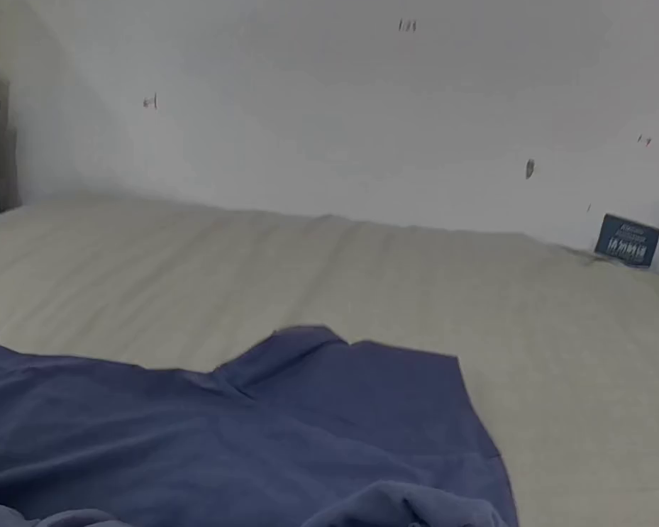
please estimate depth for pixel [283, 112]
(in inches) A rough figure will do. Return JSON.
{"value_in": 37}

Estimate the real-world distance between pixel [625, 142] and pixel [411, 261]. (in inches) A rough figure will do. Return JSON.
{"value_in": 26}

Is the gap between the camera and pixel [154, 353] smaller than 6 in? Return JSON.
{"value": false}

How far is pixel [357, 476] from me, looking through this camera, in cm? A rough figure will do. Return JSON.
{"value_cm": 22}

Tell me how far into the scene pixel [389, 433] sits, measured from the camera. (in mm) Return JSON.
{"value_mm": 253}

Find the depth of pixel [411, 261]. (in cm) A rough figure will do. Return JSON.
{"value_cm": 64}

